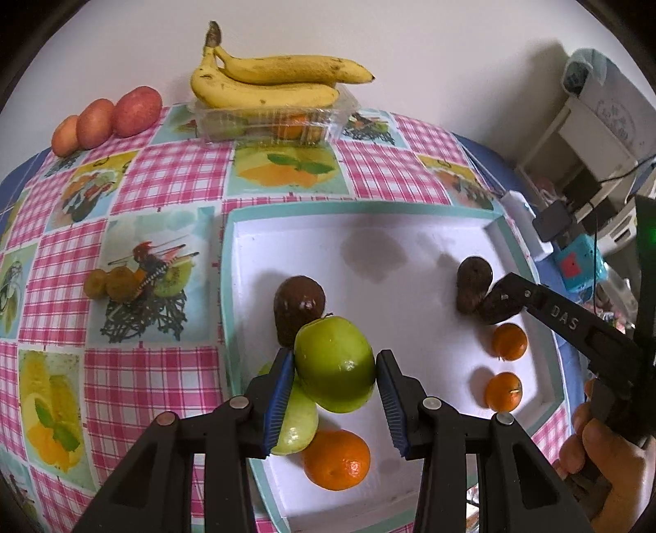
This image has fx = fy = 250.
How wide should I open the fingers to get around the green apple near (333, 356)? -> 0.035 m
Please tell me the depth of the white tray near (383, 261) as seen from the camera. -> 0.208 m
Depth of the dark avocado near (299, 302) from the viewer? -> 0.144 m
